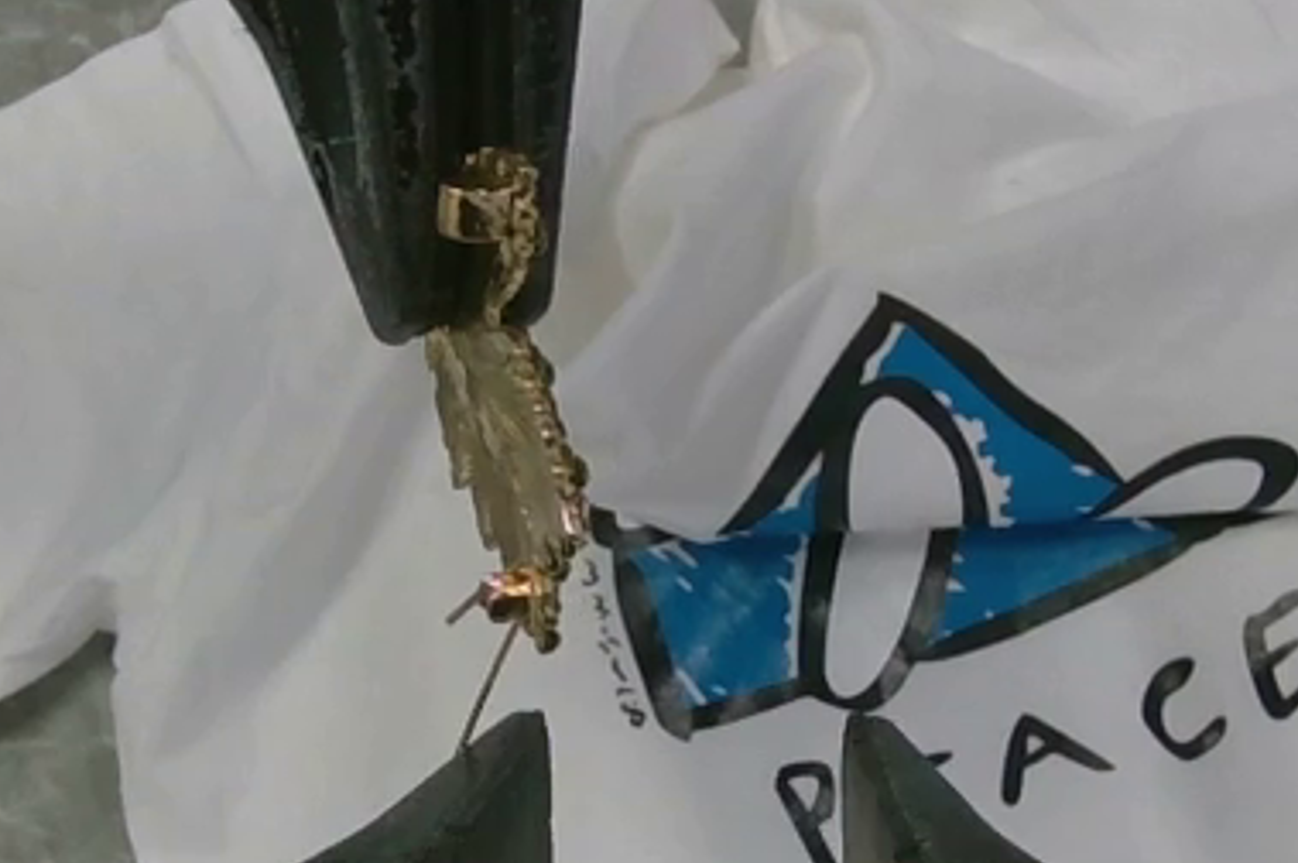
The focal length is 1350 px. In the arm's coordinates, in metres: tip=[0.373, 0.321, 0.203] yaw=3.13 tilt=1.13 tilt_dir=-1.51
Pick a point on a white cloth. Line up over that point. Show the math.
White cloth: at (1186, 138)
Going straight down, the gripper lands at: (849, 841)
Error right in the image ≈ 0.085 m
Error up in the image ≈ 0.156 m
Image right, in the arm's axes = (cos(yaw), sin(yaw)) = (cos(3.13), sin(3.13)) = (-1.000, 0.012)
Image up, in the arm's axes = (-sin(yaw), cos(yaw)) = (-0.012, -1.000)
Move = error right × image right + error up × image up = 0.085 × (-1.000, 0.012) + 0.156 × (-0.012, -1.000) = (-0.087, -0.155) m
Target = tip + move = (0.373, 0.321) + (-0.087, -0.155) = (0.286, 0.166) m
Distance to move = √((-0.087)² + (-0.155)²) = 0.178 m
Lined up to begin with (within 0.02 m)? 0.178 ≥ 0.02, so no
